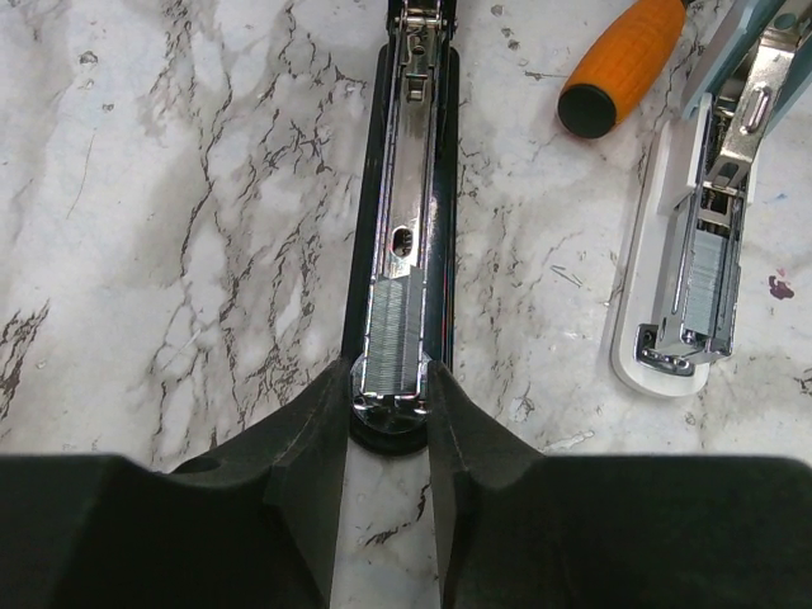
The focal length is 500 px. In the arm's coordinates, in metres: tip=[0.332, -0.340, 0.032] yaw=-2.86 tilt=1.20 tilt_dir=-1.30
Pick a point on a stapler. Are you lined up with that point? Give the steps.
Stapler: at (751, 75)
Where the gripper would land if lowered straight down: (387, 373)
Gap right in the image ~ 0.111 m
Gap up in the image ~ 0.084 m
Image right, in the arm's axes = (cos(yaw), sin(yaw)) = (cos(-2.86), sin(-2.86)) = (-0.961, -0.278)
Image up, in the arm's axes = (-sin(yaw), cos(yaw)) = (0.278, -0.961)
Move = gap right * image right + gap up * image up = 0.111 * (-0.961, -0.278) + 0.084 * (0.278, -0.961) = (-0.083, -0.112) m
Target = tip + move = (0.332, -0.340) + (-0.083, -0.112) = (0.249, -0.452) m
Length of the move = sqrt((-0.083)**2 + (-0.112)**2) = 0.139 m
Lined up (within 0.02 m)? 0.139 >= 0.02, so no
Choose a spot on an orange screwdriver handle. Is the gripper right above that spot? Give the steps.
Orange screwdriver handle: at (622, 66)
Where the gripper would land if lowered straight down: (387, 373)
Gap right in the image ~ 0.081 m
Gap up in the image ~ 0.103 m
Image right, in the arm's axes = (cos(yaw), sin(yaw)) = (cos(-2.86), sin(-2.86)) = (-0.961, -0.278)
Image up, in the arm's axes = (-sin(yaw), cos(yaw)) = (0.278, -0.961)
Move = gap right * image right + gap up * image up = 0.081 * (-0.961, -0.278) + 0.103 * (0.278, -0.961) = (-0.049, -0.122) m
Target = tip + move = (0.332, -0.340) + (-0.049, -0.122) = (0.283, -0.462) m
Length of the move = sqrt((-0.049)**2 + (-0.122)**2) = 0.131 m
Lined up (within 0.02 m)? 0.131 >= 0.02, so no
